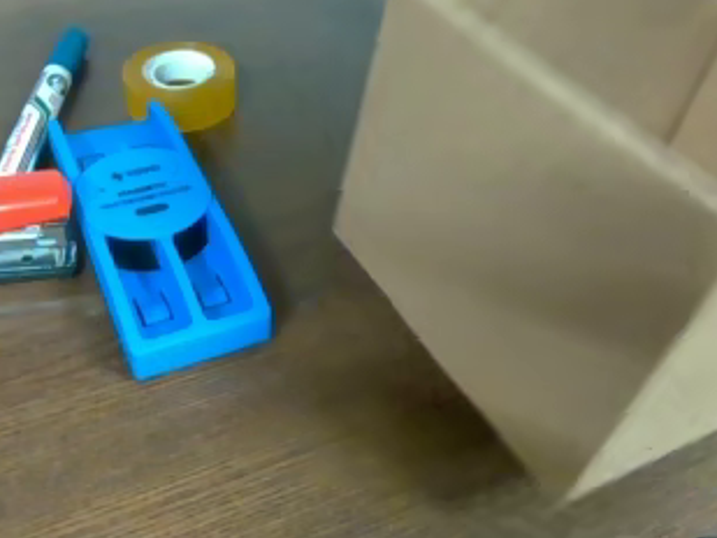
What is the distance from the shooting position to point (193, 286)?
11.14 inches

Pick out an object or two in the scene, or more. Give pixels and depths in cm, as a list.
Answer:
- container [595, 242]: 18.4 cm

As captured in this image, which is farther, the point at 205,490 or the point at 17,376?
the point at 17,376

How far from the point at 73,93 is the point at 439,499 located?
276 millimetres

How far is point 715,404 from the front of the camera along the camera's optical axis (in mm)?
233

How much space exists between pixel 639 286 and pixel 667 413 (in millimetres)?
54

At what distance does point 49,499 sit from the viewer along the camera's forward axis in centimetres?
23.0

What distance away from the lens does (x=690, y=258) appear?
0.543 ft

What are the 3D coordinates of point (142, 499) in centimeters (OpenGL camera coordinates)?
(-6.9, -7.4, -23.4)

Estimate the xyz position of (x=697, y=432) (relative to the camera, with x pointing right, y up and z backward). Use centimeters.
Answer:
(10.9, -5.3, -24.6)

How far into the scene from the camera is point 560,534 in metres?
0.24

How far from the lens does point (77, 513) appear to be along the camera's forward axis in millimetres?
228

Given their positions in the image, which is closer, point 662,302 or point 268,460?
point 662,302

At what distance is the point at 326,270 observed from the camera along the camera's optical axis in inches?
12.37

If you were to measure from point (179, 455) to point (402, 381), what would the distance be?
8.5 centimetres

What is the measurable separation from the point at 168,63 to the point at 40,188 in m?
0.13

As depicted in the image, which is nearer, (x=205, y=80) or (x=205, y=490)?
(x=205, y=490)

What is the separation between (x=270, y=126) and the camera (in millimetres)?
380
